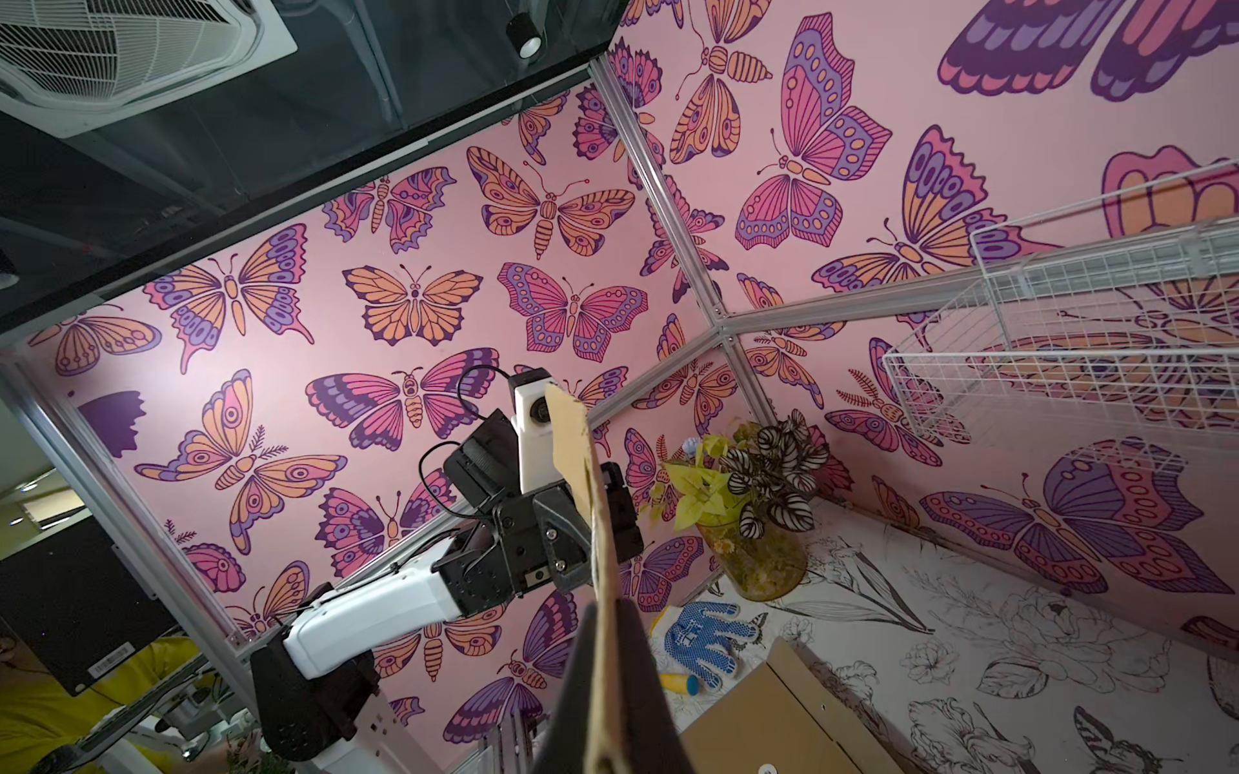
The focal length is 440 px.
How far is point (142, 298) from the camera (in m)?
0.670
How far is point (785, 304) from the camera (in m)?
0.729
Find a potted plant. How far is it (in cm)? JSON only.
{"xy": [746, 485], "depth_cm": 65.7}
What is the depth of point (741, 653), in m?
0.693
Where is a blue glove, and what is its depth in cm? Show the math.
Position in the image: (703, 627)
Edges: (681, 664), (732, 603)
Apparent span = sqrt((732 - 681)**2 + (664 - 603)**2) = 80 px
Physical span ~ 13.2 cm
Depth = focal length * physical span / apparent span = 440 * 13.2 / 80 = 72.6 cm
